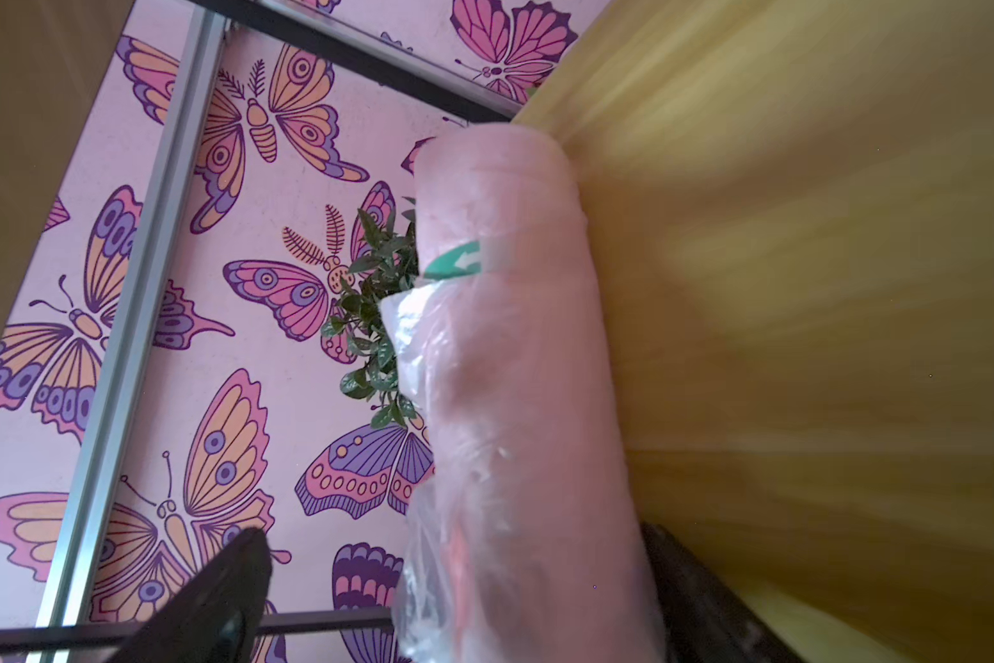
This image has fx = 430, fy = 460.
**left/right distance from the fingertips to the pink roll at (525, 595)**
Just about 13mm right.

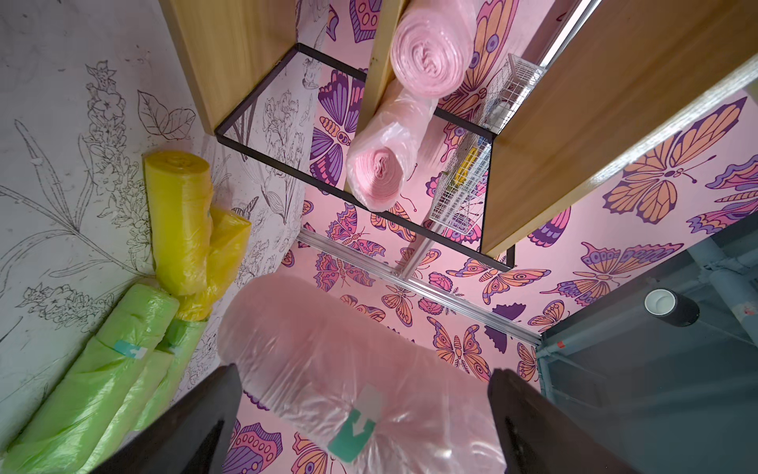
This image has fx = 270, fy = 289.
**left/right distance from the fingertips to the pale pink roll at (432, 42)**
Just about 40mm right.

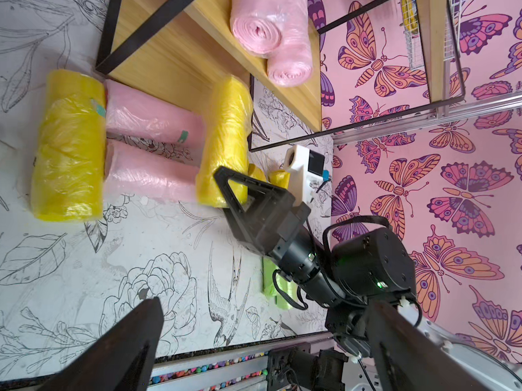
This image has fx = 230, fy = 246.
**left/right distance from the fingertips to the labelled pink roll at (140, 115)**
Just about 154mm left.

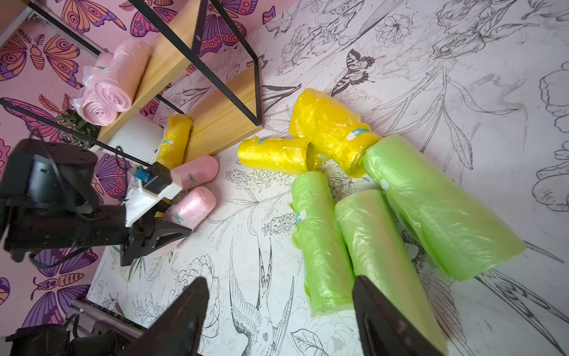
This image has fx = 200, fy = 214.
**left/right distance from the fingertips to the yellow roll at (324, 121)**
Just about 57mm right.

